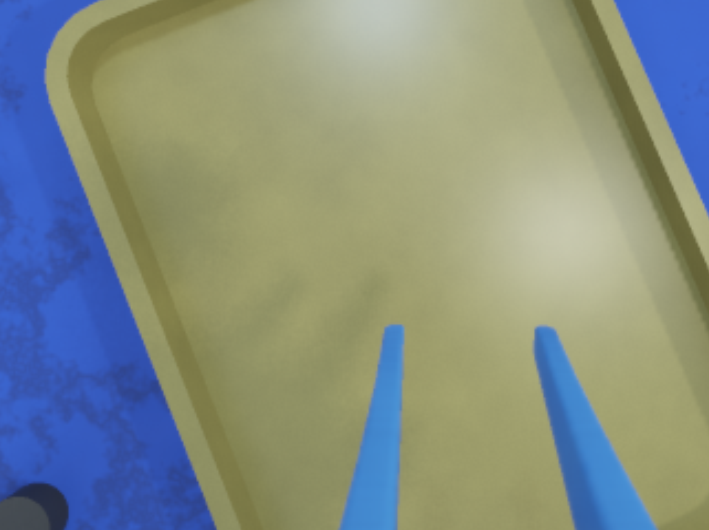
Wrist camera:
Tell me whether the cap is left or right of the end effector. Left, no doubt.
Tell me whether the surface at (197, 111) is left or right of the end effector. Left, no doubt.
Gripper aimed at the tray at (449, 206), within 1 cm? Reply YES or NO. NO
